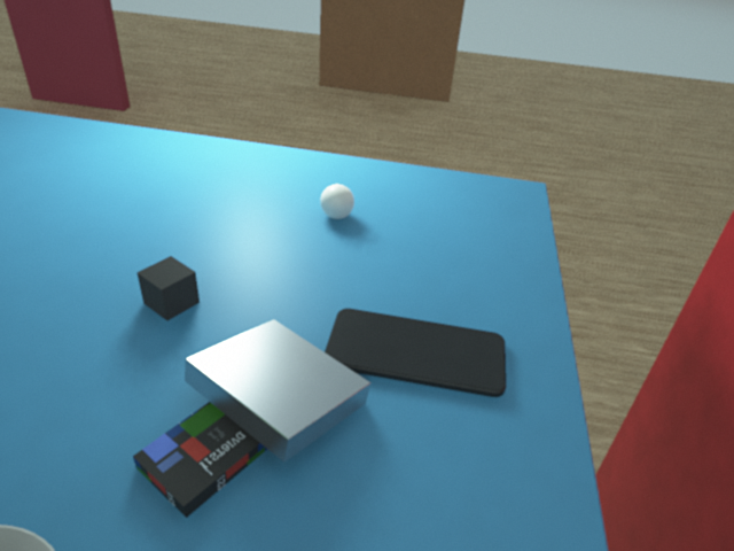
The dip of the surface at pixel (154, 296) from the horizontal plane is 90 degrees.
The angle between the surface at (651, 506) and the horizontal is 90 degrees.
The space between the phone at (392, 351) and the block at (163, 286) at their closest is 0.130 meters.
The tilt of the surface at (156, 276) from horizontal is 1 degree.
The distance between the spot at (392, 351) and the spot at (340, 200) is 0.223 meters.
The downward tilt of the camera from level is 37 degrees.
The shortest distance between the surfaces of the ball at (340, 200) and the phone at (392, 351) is 0.156 meters.
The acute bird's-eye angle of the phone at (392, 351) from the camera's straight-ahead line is 83 degrees.
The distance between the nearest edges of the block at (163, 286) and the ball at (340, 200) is 0.188 meters.
